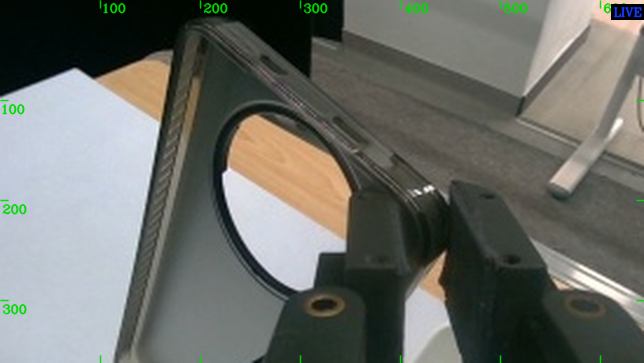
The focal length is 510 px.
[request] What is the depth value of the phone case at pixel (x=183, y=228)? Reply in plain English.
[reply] Measured from the camera, the phone case at pixel (x=183, y=228) is 16.2 centimeters away.
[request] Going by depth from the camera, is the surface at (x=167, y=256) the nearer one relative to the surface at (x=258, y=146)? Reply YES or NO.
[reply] YES
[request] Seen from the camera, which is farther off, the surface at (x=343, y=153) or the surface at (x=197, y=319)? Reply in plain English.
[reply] Between the surface at (x=343, y=153) and the surface at (x=197, y=319), the object deeper in the scene is the surface at (x=197, y=319).
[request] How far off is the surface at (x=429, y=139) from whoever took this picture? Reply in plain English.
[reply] The surface at (x=429, y=139) appears at a camera distance of 162.5 centimeters.
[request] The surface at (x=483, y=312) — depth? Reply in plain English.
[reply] The range from the camera to the surface at (x=483, y=312) is 7.5 centimeters.
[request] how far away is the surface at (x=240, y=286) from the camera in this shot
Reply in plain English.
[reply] The surface at (x=240, y=286) lies at roughly 15.5 centimeters from the camera.
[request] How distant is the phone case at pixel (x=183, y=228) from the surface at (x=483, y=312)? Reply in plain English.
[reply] As the crow flies, the surface at (x=483, y=312) to the phone case at pixel (x=183, y=228) is 11.0 centimeters.
